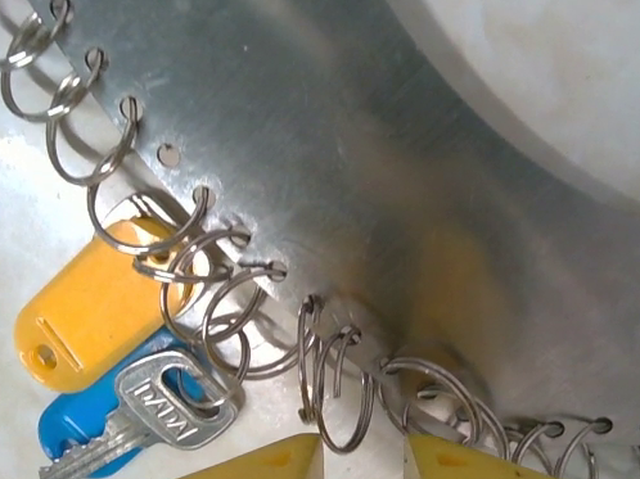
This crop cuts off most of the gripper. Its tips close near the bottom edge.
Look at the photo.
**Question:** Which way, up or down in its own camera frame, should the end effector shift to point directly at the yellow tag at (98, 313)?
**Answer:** up

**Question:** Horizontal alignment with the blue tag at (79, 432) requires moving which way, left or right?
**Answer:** left

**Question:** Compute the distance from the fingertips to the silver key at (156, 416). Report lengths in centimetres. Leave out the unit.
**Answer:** 5.1

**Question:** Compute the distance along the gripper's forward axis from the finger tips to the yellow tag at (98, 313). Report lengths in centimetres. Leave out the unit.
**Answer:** 2.1

